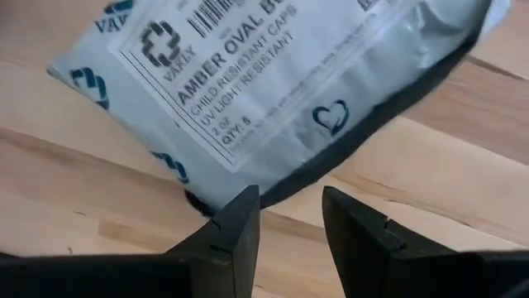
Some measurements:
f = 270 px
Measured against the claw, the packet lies left.
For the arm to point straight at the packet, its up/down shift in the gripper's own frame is 42 mm up.
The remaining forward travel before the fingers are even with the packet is 14 mm.
